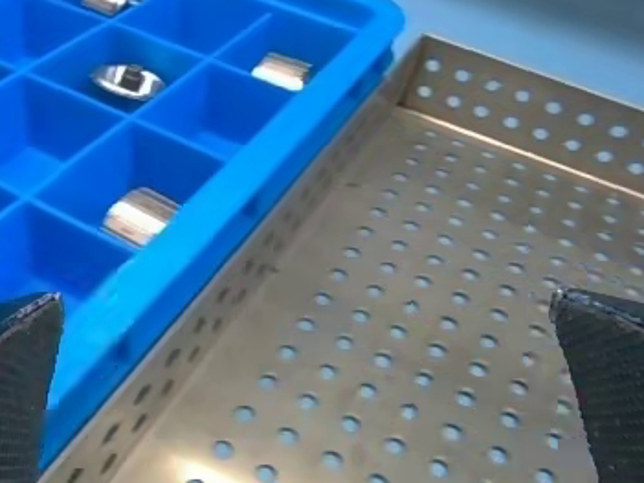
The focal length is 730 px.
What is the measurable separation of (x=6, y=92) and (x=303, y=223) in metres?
0.130

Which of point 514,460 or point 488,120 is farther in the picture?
point 488,120

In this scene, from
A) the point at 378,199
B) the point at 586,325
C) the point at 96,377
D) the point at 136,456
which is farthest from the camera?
the point at 378,199

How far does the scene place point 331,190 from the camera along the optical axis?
32.2 centimetres

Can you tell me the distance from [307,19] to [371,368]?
0.536ft

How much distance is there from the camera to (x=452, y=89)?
369mm

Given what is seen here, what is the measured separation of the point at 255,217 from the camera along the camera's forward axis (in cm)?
24.1

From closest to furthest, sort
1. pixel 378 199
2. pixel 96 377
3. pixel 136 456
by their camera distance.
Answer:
pixel 96 377 < pixel 136 456 < pixel 378 199

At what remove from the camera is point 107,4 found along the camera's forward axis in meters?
0.344

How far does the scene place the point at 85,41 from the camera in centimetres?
30.5

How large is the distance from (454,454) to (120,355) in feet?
0.392

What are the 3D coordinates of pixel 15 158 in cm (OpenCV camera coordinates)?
(-12.8, -3.5, 29.2)

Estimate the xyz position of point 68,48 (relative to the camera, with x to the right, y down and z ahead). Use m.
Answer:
(-0.107, -0.082, 0.297)

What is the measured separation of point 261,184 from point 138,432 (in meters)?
0.086

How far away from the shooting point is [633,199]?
365 mm

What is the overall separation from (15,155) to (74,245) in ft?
0.294

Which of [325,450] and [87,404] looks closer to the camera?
[87,404]

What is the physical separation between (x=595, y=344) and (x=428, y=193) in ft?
0.800

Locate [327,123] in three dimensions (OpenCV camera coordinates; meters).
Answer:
(0.002, -0.044, 0.276)

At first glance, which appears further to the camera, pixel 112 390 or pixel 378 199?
pixel 378 199

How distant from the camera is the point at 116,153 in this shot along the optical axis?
10.46 inches

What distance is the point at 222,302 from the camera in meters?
0.242

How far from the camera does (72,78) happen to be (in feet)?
0.994
